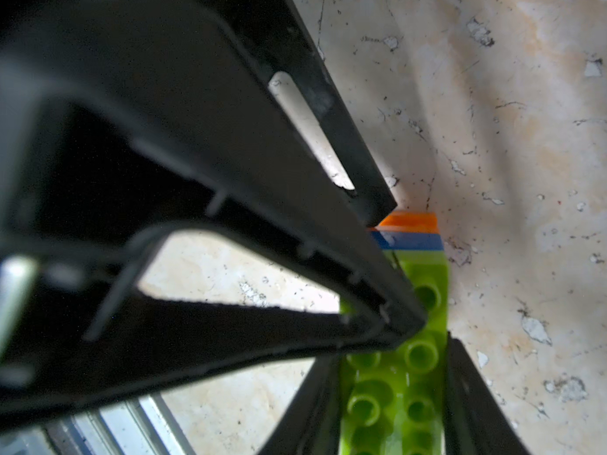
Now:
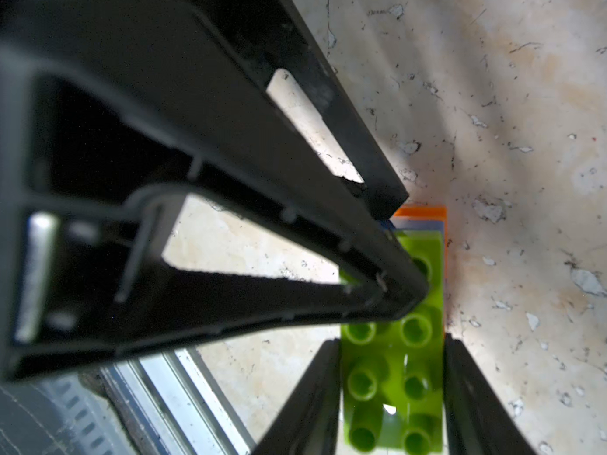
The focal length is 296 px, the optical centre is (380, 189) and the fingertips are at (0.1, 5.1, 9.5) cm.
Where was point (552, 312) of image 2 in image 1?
[500, 353]
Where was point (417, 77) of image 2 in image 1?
[404, 113]
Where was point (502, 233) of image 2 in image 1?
[465, 276]
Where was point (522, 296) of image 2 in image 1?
[476, 336]
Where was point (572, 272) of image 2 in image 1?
[523, 320]
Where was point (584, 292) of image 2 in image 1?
[531, 338]
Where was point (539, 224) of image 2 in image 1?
[500, 272]
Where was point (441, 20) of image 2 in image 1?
[435, 62]
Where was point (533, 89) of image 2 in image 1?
[512, 147]
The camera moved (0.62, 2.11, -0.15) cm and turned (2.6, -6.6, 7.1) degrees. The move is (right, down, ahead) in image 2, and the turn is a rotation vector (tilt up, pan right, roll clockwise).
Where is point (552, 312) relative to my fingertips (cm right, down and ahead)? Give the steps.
In image 1: (500, 353)
Lens distortion: small, but non-square pixels can throw off triangulation
Depth ≈ 14.1 cm
Right of the camera ≈ 8.2 cm
Down from the camera ≈ 5.5 cm
Offset = (right, down, depth) - fingertips = (8.2, 5.5, 14.1) - (0.1, 5.1, 9.5) = (8.1, 0.4, 4.6) cm
Would the fingertips close on that exact spot? no
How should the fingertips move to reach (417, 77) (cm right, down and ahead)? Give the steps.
In image 1: (404, 113)
Lens distortion: small
Corrected for the turn = (404, 113) rotated by (-2.6, 6.6, -7.1) degrees = (429, 122)
Parallax in y = 122 - 77 = 45 px
Pixels from centre = 122 - 189 = -67 px
Depth = (focal length * move down - pixels from centre * move ahead) / parallax = (296 * 2.11 - (-67) * (-0.15)) / 45 = (624.56 - 10.05) / 45 = 614.51 / 45 = 13.7 cm
Right of the camera ≈ 1.7 cm
Down from the camera ≈ -4.8 cm
Offset = (right, down, depth) - fingertips = (1.7, -4.8, 13.7) - (0.1, 5.1, 9.5) = (1.6, -9.9, 4.2) cm
Would the fingertips close on that exact spot? no
